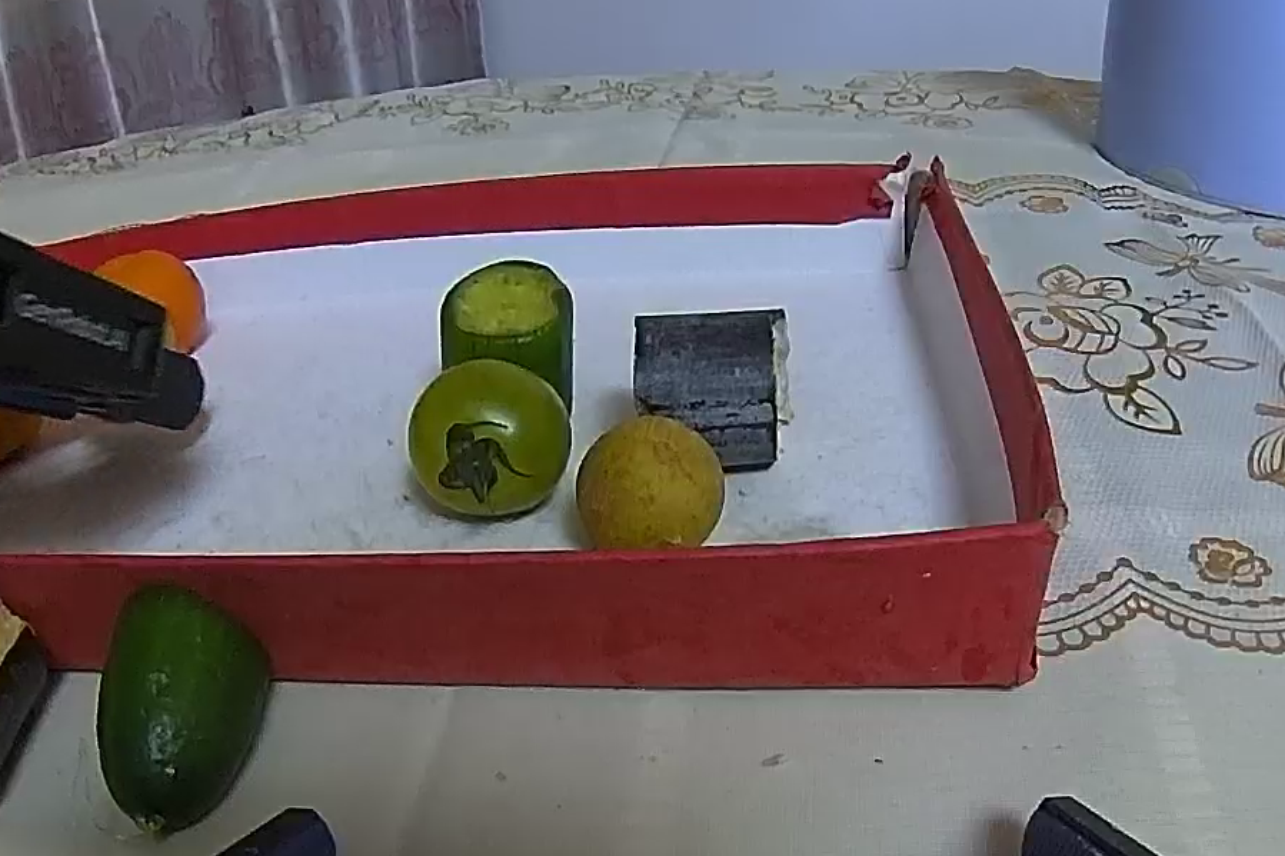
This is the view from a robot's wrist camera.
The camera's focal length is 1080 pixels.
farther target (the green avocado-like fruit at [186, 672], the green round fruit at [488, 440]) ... green round fruit
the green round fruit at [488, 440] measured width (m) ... 0.03
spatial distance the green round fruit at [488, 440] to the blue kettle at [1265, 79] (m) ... 0.37
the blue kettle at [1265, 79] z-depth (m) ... 0.37
